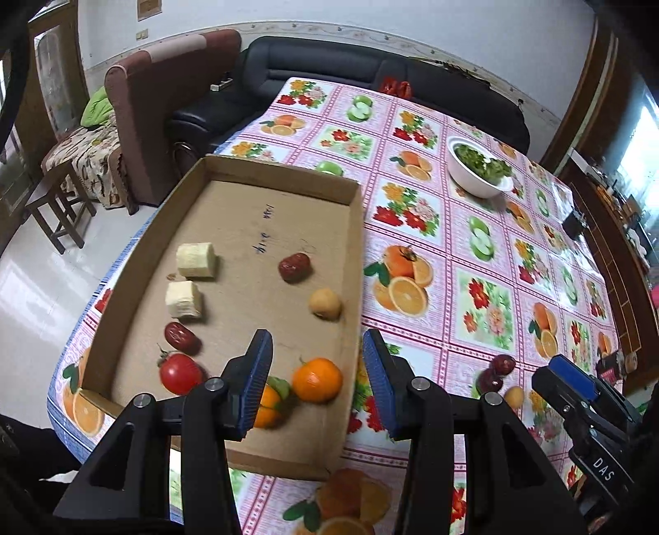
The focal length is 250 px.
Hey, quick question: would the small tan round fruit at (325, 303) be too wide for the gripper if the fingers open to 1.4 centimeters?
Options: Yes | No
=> Yes
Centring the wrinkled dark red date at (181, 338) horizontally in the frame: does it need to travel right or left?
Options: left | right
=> right
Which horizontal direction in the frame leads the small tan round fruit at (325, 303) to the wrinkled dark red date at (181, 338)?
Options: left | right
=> left
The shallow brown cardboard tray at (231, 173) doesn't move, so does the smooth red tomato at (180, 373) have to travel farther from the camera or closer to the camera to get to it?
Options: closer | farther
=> farther
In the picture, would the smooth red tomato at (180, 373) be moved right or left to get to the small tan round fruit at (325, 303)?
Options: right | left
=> right
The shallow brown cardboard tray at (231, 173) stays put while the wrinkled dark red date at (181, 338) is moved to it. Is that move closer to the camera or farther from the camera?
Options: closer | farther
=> farther
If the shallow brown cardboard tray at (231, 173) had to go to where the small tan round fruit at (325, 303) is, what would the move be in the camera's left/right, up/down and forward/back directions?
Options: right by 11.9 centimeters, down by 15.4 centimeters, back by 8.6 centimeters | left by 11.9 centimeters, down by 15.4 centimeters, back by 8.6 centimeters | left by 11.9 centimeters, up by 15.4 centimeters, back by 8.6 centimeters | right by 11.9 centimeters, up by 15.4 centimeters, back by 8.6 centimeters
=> right by 11.9 centimeters, down by 15.4 centimeters, back by 8.6 centimeters
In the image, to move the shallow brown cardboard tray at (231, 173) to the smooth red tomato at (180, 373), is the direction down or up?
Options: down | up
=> down
